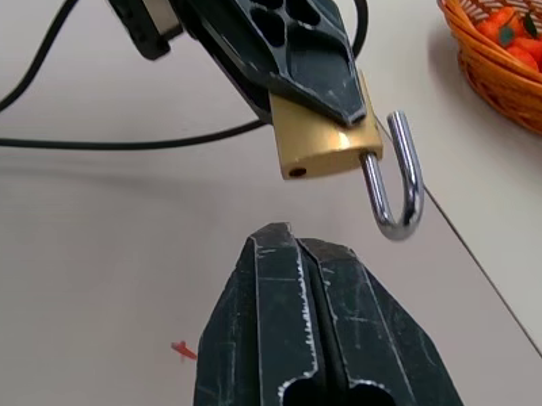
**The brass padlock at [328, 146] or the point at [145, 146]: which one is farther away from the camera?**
point at [145, 146]

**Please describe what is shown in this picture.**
A black gripper holds a brass padlock with an open silver shackle above a pale surface, with another black gripper in the foreground and an orange basket in the upper right corner.

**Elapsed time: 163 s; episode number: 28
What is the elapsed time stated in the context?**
The elapsed time is 163 s.

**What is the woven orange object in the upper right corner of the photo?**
A basket

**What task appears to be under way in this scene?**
A padlock is being held and manipulated by a robotic gripper.

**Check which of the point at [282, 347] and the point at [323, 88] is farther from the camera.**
point at [323, 88]

